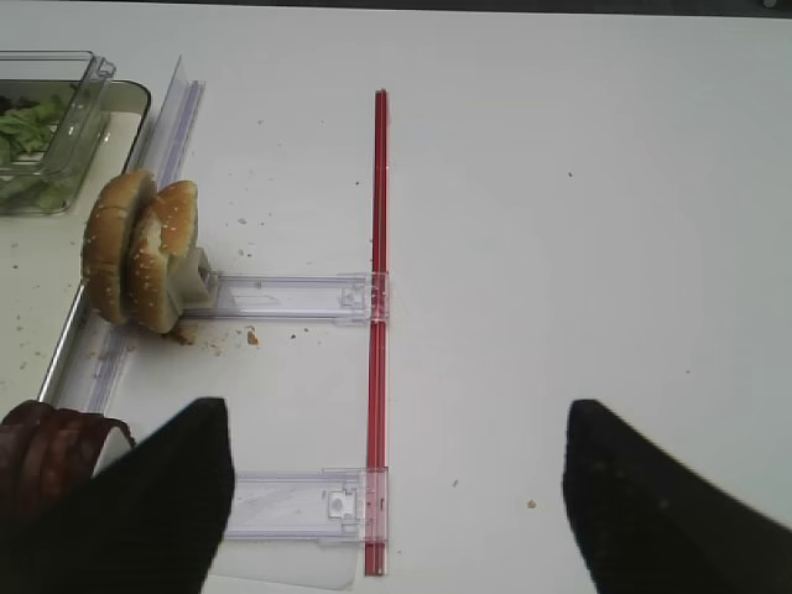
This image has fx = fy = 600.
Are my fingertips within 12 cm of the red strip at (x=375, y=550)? Nope.
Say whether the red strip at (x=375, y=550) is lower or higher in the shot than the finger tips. Lower.
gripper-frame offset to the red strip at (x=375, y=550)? Left 1.1 cm, down 17.0 cm, forward 14.0 cm.
